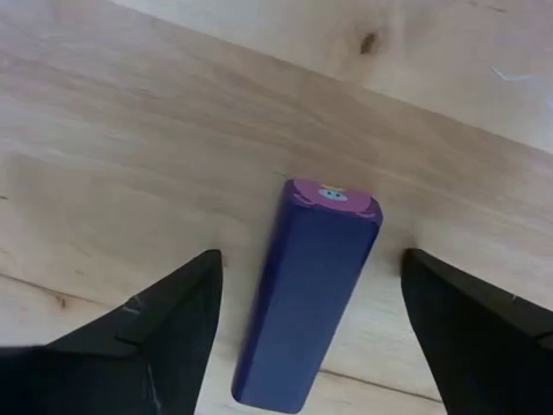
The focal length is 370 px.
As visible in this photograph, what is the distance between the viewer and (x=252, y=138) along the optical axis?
9.6 centimetres

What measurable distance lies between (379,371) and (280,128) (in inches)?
3.78

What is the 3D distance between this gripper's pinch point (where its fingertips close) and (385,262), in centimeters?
2.0

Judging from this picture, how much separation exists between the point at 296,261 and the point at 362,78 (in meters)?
0.047

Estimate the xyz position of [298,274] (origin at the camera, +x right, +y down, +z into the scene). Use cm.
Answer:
(0.6, 1.8, 9.8)

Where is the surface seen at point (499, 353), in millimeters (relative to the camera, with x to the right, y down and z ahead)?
(41, 27, 67)

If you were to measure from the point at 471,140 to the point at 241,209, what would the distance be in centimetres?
6.3

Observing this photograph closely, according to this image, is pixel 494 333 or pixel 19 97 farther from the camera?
pixel 19 97

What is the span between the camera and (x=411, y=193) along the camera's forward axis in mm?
100

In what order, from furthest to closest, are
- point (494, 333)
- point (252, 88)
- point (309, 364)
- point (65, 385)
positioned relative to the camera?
point (309, 364) > point (252, 88) > point (494, 333) > point (65, 385)

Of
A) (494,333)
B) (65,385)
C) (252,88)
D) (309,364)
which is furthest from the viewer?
(309,364)

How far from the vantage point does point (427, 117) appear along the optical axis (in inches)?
3.54

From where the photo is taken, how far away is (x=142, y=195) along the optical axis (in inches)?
4.18

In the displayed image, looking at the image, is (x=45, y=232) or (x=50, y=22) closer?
(x=50, y=22)

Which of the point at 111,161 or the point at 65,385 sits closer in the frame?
the point at 65,385

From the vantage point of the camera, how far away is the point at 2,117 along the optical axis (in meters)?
0.098

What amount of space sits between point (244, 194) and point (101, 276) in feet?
0.187

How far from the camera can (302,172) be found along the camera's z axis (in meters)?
0.099

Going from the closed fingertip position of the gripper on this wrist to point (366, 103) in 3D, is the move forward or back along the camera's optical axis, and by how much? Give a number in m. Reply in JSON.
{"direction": "back", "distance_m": 0.020}

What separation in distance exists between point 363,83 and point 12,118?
0.090m

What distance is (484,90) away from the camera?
8.6 cm

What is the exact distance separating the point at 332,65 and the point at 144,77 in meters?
0.045

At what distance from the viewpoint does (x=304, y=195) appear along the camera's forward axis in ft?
0.301

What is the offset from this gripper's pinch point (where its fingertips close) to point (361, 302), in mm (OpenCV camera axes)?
(14, 13, 10)

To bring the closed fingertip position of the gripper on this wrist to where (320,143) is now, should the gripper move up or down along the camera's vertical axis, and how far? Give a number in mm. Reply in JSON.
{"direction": "up", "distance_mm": 34}

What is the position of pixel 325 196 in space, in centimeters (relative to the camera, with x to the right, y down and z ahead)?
(1.2, -0.3, 9.3)

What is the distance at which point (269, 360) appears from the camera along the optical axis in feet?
0.372
